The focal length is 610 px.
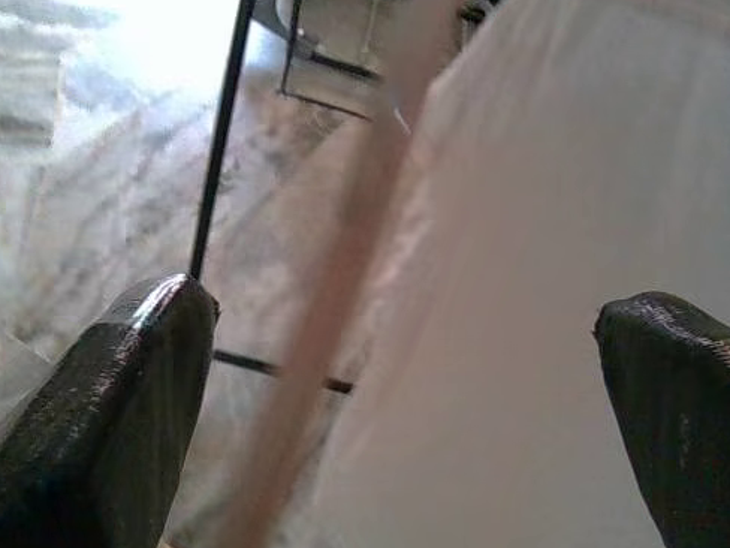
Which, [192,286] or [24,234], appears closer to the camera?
[192,286]

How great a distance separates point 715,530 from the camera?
7.4 cm

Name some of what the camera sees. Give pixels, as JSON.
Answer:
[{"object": "white cloth", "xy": [536, 309]}]

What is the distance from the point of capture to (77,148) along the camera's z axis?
1032 mm

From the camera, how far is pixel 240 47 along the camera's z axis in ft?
2.100

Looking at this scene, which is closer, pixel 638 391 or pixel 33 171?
pixel 638 391

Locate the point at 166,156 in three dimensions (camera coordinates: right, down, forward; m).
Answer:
(-0.352, -0.207, 1.078)

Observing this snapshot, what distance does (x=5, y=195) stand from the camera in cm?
93.8

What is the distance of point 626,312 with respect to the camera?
9.6 centimetres

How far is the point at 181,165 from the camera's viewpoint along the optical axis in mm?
1076

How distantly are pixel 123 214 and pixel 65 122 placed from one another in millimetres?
232

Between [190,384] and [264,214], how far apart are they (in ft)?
3.251

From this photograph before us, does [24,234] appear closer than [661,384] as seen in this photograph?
No

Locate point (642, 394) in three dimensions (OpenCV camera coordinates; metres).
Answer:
(0.040, 0.018, 0.091)

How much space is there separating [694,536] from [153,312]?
0.075m

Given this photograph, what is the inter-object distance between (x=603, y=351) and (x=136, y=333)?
0.075 meters

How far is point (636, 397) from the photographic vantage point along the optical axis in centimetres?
9.2

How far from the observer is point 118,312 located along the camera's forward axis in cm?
8.0
